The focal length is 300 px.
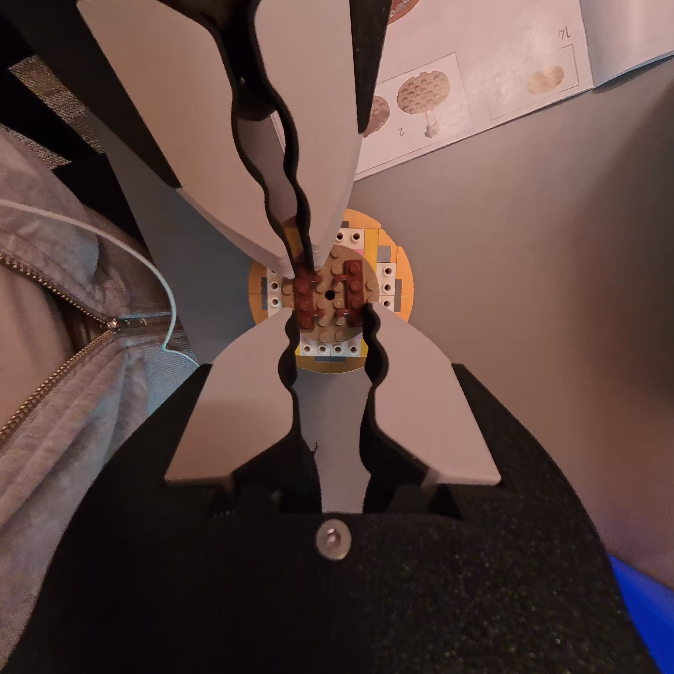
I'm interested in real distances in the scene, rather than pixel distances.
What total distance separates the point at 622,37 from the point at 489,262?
142 millimetres

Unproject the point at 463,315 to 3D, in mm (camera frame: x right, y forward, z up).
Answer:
(92, 216, 16)

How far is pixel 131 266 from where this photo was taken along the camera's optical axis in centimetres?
21.4

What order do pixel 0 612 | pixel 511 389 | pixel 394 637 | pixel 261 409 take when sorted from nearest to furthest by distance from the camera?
pixel 394 637, pixel 261 409, pixel 0 612, pixel 511 389

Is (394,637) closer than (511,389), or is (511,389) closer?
(394,637)

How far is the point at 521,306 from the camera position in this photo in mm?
215

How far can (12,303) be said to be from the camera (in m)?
0.127

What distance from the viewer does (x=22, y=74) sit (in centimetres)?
76.4

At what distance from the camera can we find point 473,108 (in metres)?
0.188

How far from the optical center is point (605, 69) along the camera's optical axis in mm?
179

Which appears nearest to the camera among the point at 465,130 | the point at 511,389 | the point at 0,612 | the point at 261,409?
the point at 261,409

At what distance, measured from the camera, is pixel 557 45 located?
18.0 centimetres

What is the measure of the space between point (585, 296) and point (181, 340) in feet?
0.990

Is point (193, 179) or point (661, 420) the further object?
point (661, 420)

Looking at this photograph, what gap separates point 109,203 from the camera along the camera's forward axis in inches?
12.03

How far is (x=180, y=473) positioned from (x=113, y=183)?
369 millimetres

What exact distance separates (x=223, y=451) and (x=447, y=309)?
187 millimetres

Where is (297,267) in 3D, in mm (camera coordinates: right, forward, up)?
(-19, 140, 33)

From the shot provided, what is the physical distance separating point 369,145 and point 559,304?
174 mm

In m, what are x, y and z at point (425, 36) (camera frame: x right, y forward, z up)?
(0.054, 0.180, 0.184)

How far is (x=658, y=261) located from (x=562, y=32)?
0.528 feet

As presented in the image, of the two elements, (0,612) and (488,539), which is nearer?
(488,539)

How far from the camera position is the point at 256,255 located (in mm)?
120
